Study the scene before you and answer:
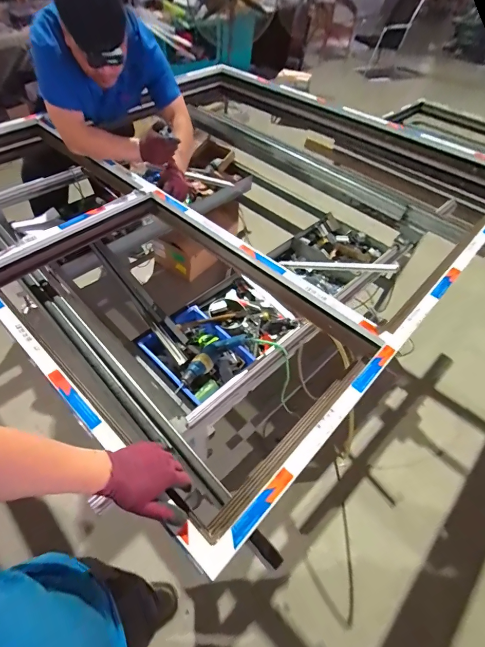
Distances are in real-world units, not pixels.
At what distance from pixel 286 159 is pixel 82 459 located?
1724mm

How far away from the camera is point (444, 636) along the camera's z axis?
47.49 inches

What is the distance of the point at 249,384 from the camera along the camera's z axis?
40.77 inches

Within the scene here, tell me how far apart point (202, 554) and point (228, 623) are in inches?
38.05

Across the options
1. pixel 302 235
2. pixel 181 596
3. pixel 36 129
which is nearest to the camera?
pixel 181 596

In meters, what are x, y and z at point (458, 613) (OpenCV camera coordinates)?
(0.733, 1.005, 1.251)

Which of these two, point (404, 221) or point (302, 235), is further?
point (302, 235)

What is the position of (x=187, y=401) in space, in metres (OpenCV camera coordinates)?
(-0.187, 0.254, 1.095)

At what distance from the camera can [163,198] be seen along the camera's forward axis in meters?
1.076

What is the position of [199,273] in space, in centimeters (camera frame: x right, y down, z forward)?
(-29.7, -32.3, 219.9)

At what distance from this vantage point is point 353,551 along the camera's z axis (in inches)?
55.50

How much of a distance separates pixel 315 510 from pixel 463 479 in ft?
2.275

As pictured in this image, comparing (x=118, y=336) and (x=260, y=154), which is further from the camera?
(x=260, y=154)

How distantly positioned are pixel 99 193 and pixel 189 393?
1.285 metres

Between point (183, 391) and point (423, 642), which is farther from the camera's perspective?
point (423, 642)

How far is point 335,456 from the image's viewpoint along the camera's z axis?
5.178 ft

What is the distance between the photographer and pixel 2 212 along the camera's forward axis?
1526 millimetres

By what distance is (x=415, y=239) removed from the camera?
5.013ft

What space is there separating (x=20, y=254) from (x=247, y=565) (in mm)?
1324

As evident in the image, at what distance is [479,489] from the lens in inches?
60.36

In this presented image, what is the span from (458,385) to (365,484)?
3.192 ft

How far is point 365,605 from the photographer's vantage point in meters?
1.269

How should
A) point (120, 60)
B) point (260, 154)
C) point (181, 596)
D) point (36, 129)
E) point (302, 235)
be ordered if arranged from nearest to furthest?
point (120, 60)
point (181, 596)
point (36, 129)
point (302, 235)
point (260, 154)
